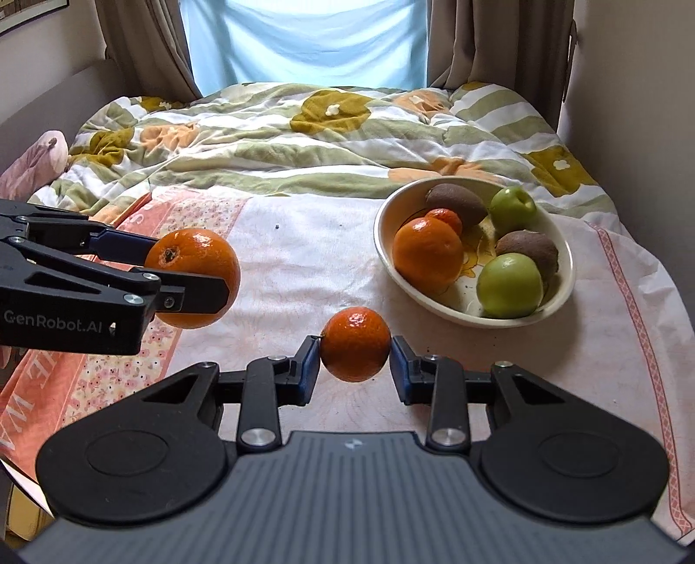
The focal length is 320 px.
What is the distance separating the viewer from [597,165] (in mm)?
885

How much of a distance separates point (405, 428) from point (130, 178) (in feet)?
3.41

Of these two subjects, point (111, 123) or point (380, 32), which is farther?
point (380, 32)

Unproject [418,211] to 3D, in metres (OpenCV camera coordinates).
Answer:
(0.074, -0.061, 0.349)

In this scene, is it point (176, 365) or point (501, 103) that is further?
point (501, 103)

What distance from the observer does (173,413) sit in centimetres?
5.9

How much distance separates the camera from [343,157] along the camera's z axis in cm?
78.9

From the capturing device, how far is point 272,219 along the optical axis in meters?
0.36

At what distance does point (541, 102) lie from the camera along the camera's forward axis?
1104 millimetres

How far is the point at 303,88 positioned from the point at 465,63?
0.61 meters

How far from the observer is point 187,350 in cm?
25.0

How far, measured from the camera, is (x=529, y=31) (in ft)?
2.90

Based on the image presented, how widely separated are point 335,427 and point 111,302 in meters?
0.18

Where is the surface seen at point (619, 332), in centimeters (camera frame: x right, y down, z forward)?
(26.8, 6.5, 23.7)

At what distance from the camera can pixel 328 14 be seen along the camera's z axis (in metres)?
1.13

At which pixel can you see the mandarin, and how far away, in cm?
(356,344), 13.1 cm

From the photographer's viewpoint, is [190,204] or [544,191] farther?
[544,191]

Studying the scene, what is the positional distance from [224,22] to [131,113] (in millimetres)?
634
